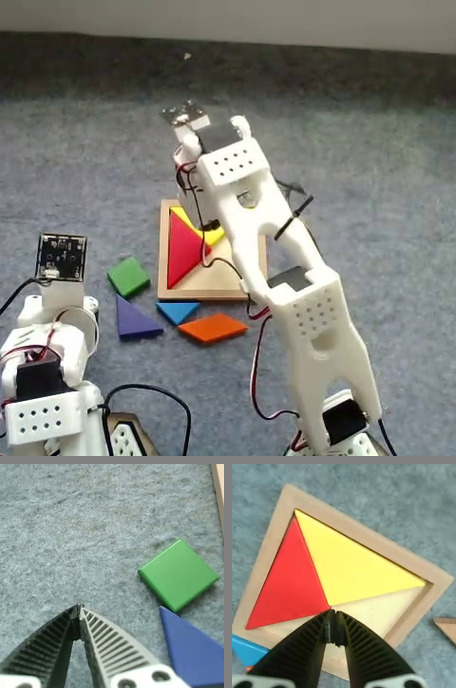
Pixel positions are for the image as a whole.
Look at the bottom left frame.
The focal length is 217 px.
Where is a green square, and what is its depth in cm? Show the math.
Pixel: (177, 575)
Edge pixels: (155, 593), (199, 556)
Size in pixels = √((199 - 155)² + (593 - 556)²) = 57 px
Physical size ≈ 3.6 cm
Distance = focal length × physical size / size in pixels = 217 × 3.6 / 57 = 13.7 cm
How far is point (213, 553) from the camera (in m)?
0.14
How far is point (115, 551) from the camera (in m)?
0.16
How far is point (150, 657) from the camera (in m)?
0.08
